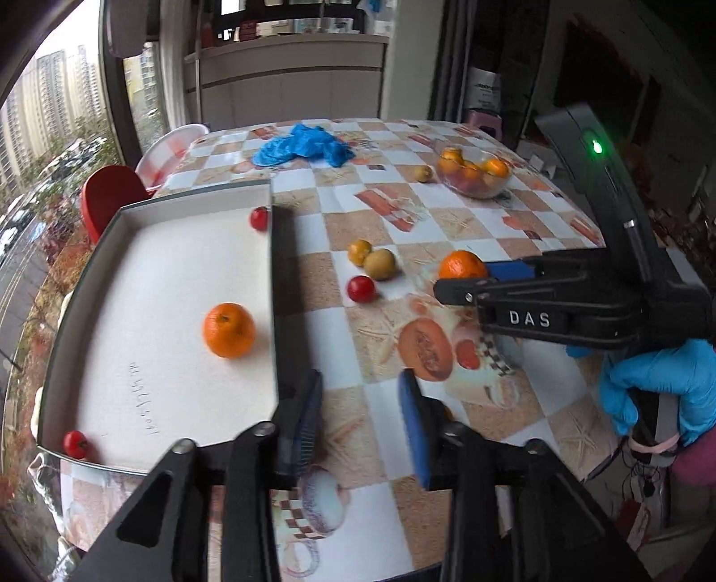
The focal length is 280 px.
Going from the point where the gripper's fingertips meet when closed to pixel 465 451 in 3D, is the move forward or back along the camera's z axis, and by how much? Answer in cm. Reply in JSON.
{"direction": "back", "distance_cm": 6.7}

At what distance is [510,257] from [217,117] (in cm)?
165.5

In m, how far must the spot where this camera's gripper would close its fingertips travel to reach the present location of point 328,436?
0.054

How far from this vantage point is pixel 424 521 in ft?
0.398

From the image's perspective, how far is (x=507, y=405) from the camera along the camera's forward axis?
170 millimetres

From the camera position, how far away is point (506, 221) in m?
0.317

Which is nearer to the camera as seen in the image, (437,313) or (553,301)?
(553,301)

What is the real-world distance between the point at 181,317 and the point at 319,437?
14.5 centimetres

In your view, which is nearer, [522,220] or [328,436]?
[328,436]

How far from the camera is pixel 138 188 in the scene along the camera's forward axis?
677 millimetres

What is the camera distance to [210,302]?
0.667ft

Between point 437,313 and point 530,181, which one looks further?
point 530,181

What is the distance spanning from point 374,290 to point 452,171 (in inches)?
8.80

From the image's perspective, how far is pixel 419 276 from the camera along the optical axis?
0.241m

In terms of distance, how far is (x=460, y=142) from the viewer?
0.518 m

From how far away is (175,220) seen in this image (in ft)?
0.886

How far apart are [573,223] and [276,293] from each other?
1.495 ft

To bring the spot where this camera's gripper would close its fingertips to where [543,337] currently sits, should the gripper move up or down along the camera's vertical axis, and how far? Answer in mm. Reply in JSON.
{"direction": "up", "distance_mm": 21}

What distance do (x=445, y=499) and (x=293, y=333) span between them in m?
0.154

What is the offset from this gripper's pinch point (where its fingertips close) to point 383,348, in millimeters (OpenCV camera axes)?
(16, -5, 65)

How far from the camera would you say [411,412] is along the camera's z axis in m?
0.088

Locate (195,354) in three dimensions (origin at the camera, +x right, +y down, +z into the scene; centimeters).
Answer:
(-12.1, 3.5, 17.4)

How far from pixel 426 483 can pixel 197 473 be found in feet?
0.205

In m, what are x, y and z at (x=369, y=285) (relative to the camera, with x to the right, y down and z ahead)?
(0.006, -0.016, 0.209)

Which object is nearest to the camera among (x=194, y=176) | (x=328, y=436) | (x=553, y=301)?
(x=553, y=301)

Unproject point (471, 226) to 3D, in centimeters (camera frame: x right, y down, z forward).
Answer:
(13.2, -9.5, 30.0)

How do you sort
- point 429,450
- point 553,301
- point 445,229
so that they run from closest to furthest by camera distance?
1. point 429,450
2. point 553,301
3. point 445,229
